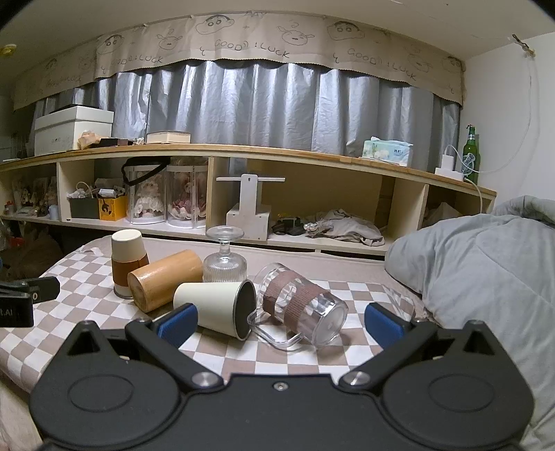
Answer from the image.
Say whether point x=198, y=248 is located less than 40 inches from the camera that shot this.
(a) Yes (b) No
(a)
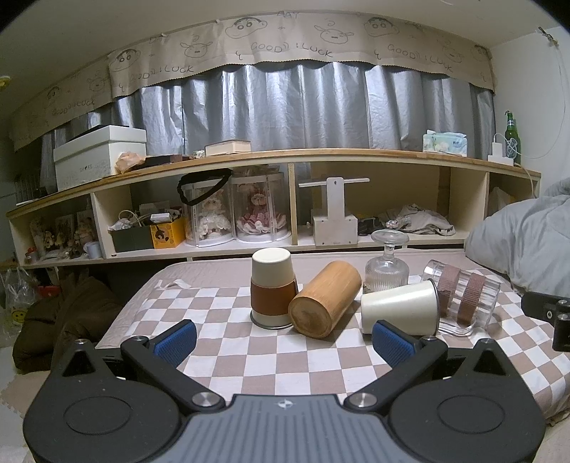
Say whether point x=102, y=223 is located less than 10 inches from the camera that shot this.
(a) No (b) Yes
(a)
